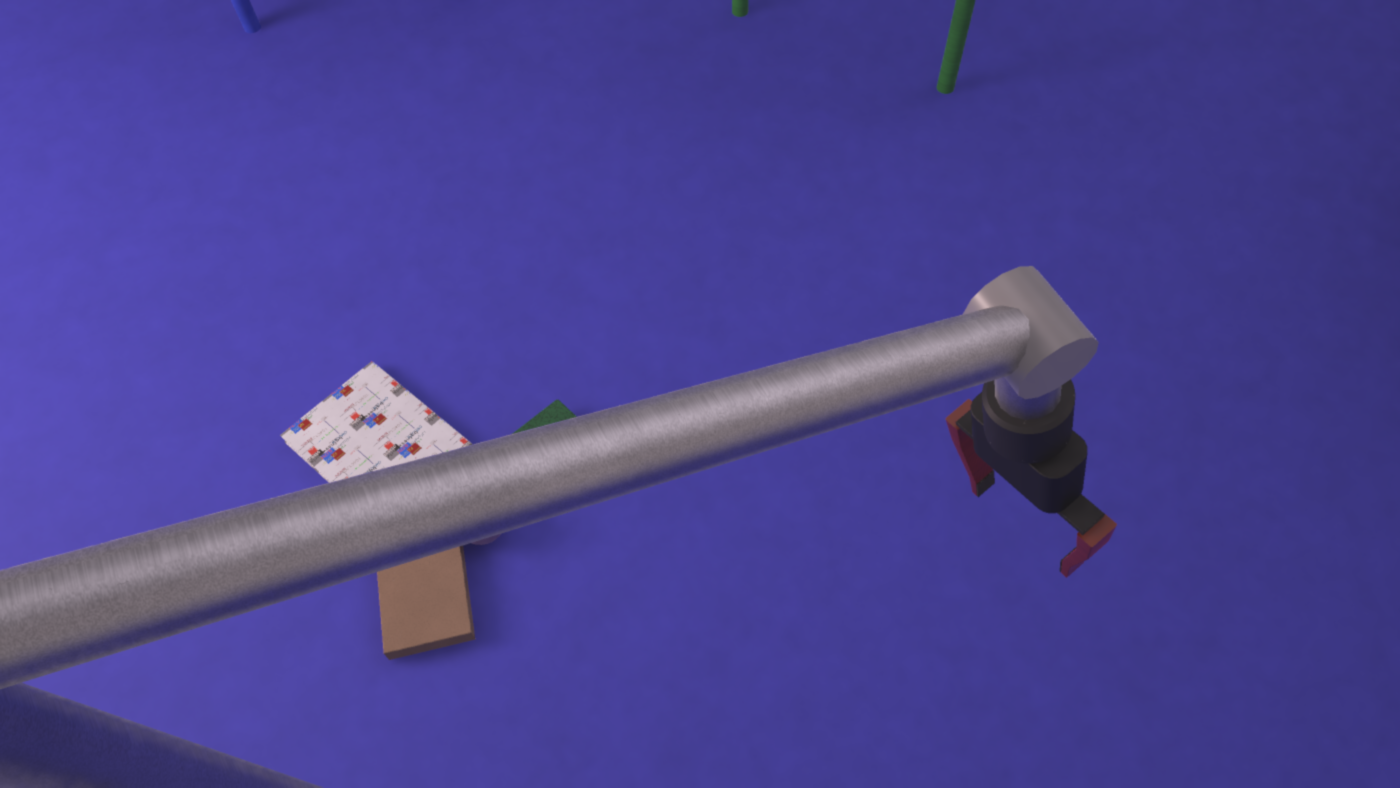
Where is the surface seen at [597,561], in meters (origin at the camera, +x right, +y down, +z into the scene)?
(-0.121, 0.198, 1.215)

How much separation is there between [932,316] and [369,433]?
756mm

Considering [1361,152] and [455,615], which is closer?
[455,615]

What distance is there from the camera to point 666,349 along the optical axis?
1.380 metres

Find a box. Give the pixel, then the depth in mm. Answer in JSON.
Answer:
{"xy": [425, 604], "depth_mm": 1165}

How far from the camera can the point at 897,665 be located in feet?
3.748

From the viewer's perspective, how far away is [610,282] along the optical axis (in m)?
1.444

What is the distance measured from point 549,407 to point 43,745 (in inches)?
35.34

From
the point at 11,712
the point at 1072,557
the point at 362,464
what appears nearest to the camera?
the point at 11,712

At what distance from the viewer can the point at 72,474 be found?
1.290 metres

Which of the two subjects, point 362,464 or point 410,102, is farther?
point 410,102

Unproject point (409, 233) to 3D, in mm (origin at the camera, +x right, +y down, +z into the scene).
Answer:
(-423, -234, 1499)

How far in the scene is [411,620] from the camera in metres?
1.155

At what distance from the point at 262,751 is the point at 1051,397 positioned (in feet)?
2.998

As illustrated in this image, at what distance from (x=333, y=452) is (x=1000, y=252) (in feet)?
3.089

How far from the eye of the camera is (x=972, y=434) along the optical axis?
0.771 m

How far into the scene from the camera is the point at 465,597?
1.169m

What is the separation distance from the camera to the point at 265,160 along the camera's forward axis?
62.40 inches
